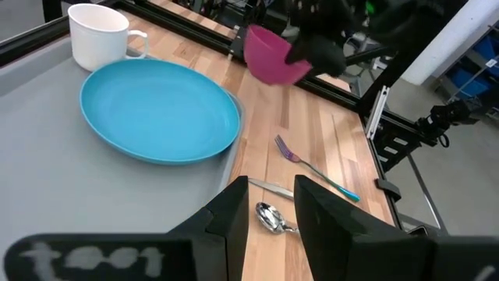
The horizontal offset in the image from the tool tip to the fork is 6.3 centimetres to the right.
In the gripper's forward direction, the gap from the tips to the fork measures 36.6 centimetres.
